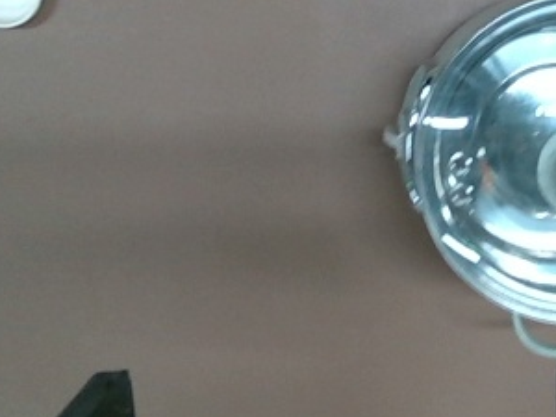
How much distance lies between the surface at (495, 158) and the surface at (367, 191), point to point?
About 12.8 cm, straight-line.

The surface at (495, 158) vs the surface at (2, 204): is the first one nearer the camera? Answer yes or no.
yes

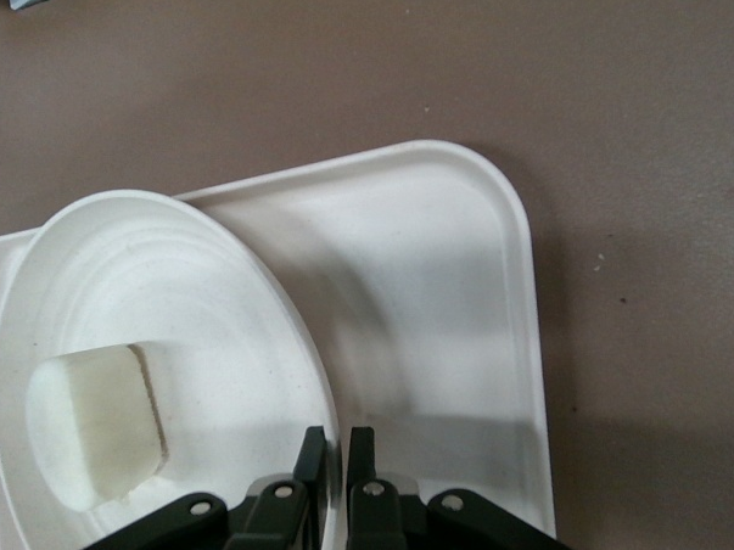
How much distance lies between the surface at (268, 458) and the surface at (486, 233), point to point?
About 12.3 cm, straight-line.

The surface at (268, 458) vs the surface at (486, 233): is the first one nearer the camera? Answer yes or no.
no

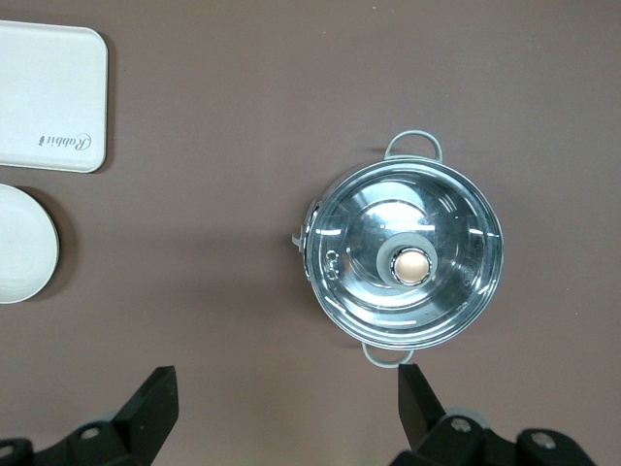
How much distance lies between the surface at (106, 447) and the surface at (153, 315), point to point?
About 58.0 cm, straight-line.

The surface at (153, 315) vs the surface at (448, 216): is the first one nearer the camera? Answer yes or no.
no

